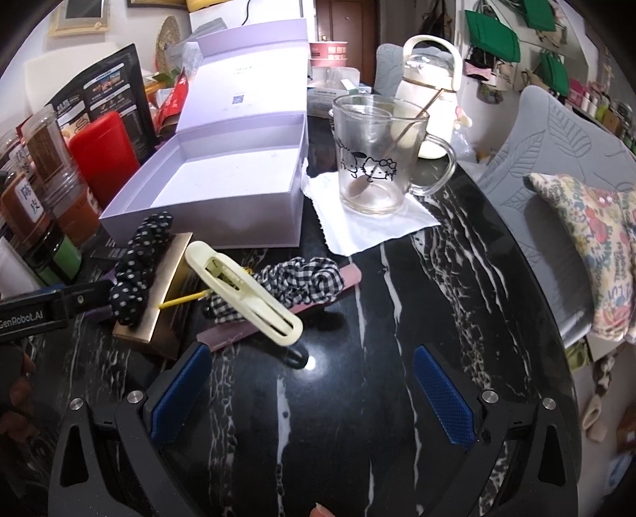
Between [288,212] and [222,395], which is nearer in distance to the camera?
[222,395]

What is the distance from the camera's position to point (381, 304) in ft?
0.598

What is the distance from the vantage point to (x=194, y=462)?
11.2 cm

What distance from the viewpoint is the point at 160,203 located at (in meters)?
0.281

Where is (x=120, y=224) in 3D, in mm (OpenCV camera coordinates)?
(-203, -49, 197)

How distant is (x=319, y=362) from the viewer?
0.158 m

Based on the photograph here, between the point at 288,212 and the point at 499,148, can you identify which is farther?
the point at 499,148

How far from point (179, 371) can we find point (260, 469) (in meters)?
0.092

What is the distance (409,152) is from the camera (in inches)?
7.01

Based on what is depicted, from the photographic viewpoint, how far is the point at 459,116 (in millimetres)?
255

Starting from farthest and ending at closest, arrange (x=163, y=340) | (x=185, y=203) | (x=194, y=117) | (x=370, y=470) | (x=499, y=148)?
(x=499, y=148), (x=194, y=117), (x=185, y=203), (x=163, y=340), (x=370, y=470)

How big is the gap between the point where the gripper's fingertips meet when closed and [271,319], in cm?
3.0

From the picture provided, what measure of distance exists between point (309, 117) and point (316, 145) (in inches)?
6.68

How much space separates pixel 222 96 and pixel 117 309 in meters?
0.377

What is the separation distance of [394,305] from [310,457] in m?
0.126

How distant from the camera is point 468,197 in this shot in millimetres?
265

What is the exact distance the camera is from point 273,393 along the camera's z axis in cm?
14.5

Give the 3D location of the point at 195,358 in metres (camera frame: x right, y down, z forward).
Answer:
(-0.051, 0.038, 0.093)

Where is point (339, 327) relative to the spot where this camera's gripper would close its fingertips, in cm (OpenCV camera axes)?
(1.8, 0.4, 4.3)

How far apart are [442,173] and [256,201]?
0.276 m

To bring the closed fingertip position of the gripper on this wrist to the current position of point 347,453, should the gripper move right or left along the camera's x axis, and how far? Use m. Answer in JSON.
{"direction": "right", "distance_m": 0.020}

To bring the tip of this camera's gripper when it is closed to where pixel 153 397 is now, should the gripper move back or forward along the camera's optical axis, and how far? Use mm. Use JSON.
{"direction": "back", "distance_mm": 66}

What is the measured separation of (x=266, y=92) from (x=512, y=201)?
1.602 ft

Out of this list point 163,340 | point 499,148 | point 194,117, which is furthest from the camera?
point 499,148

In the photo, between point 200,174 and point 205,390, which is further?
point 200,174

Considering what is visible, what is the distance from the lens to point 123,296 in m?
0.123

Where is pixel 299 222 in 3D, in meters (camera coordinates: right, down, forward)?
(-0.013, -0.045, 0.224)
